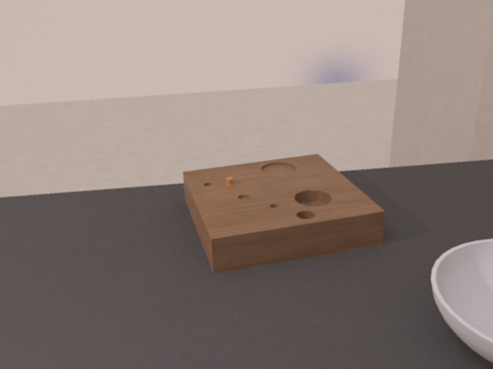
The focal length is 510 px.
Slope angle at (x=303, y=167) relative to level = 0°
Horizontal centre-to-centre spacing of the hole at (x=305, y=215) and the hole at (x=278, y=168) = 12 cm
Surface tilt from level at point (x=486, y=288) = 37°
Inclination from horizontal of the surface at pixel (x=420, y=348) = 0°
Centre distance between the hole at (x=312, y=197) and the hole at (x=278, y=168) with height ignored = 8 cm
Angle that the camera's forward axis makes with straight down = 66°
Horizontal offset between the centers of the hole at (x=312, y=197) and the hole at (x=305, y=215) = 4 cm
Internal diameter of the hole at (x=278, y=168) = 4 cm
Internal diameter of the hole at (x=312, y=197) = 4 cm
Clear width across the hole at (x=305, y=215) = 2 cm
